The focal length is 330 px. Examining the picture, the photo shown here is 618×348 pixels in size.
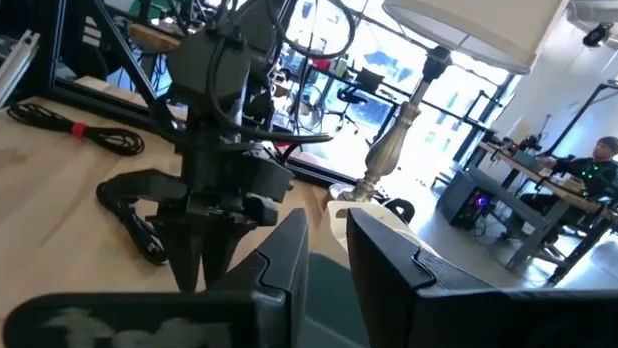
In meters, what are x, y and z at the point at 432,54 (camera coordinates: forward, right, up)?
(0.530, 0.202, 0.196)

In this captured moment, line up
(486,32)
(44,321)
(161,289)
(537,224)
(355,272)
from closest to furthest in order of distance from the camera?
1. (44,321)
2. (355,272)
3. (161,289)
4. (486,32)
5. (537,224)

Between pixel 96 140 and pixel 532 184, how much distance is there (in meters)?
3.907

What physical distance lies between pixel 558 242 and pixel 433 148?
1.827 meters

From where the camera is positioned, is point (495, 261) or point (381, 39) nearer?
point (495, 261)

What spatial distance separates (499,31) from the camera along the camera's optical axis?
1.384ft

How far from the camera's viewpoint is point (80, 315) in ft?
0.107

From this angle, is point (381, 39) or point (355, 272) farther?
point (381, 39)

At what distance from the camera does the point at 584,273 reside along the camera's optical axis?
10.389 ft

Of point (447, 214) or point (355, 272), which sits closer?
point (355, 272)

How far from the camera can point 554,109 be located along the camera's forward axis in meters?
3.650

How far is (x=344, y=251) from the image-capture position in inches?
16.97

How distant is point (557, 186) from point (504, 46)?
10.206 ft

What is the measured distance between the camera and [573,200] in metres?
2.738

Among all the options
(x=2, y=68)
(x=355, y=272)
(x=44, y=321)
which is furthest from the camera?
(x=2, y=68)

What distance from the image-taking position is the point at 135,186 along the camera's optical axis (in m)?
0.232

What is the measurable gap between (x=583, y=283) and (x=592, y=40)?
8.417ft

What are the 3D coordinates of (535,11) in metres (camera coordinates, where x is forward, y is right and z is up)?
(0.421, 0.295, 0.212)

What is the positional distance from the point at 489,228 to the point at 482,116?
1479mm

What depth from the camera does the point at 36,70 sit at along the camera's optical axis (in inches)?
21.17

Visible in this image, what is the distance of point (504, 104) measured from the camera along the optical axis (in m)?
3.982

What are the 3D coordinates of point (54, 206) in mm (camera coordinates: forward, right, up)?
(363, -289, -37)

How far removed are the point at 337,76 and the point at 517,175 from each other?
2.273 m
